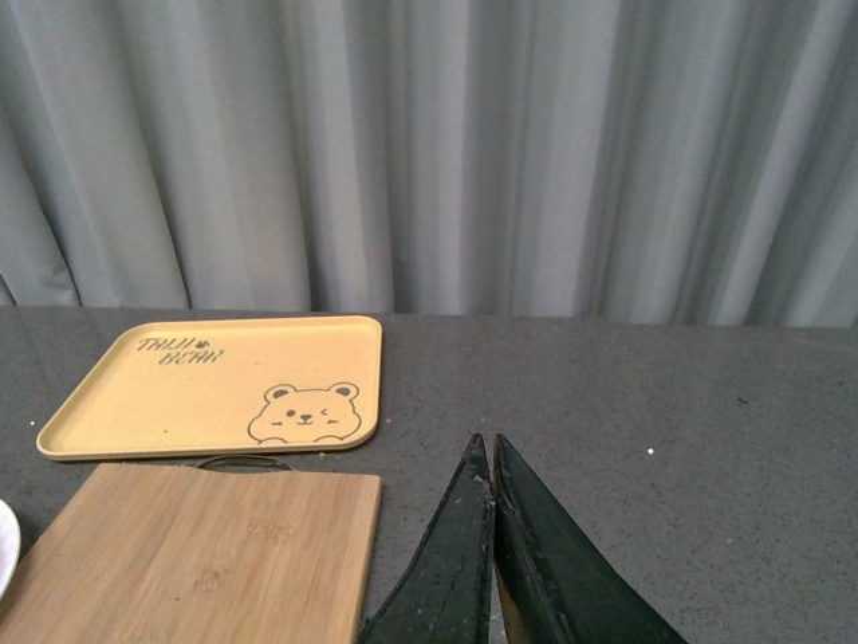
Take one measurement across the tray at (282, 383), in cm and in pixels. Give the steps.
Physical size ~ 31.7 cm
Edge pixels: (73, 393), (379, 381)
Size in the image = sqrt((379 - 73)**2 + (393 - 381)**2) = 306 px
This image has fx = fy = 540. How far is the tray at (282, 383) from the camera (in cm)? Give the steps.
Distance from the camera = focal length * physical size / size in the image = 540 * 31.7 / 306 = 55.9 cm
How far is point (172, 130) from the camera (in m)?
0.603
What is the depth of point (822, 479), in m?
0.450
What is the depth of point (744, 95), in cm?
57.2
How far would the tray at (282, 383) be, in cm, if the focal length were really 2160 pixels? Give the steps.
Distance from the camera = focal length * physical size / size in the image = 2160 * 31.7 / 306 = 223.8 cm
